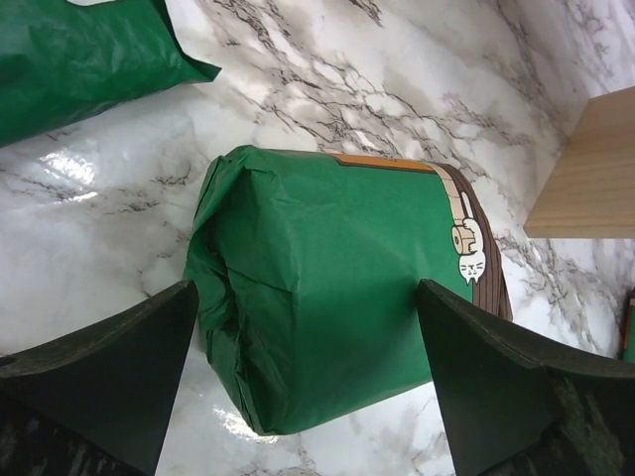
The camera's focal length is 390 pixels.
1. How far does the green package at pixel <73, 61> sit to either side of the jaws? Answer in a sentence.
In the left-right direction, the green package at pixel <73, 61> is displaced from the claw by 8.4 cm left.
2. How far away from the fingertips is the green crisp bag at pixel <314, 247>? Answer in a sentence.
Distance from the claw tips to the green crisp bag at pixel <314, 247> is estimated at 3.1 cm.
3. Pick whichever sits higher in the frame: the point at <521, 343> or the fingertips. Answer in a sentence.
The fingertips are higher in the frame.
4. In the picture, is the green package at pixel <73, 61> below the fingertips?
No.
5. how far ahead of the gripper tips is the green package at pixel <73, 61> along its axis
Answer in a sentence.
The green package at pixel <73, 61> lies ahead of the gripper tips, along the gripper axis, by 6.0 cm.
